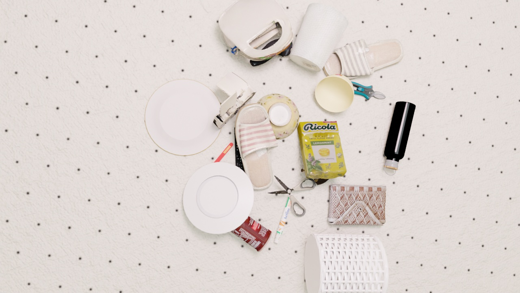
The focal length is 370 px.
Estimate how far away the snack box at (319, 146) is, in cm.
111.1
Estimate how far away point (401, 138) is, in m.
1.141
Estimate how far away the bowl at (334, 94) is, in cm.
113.9
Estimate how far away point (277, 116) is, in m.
1.091
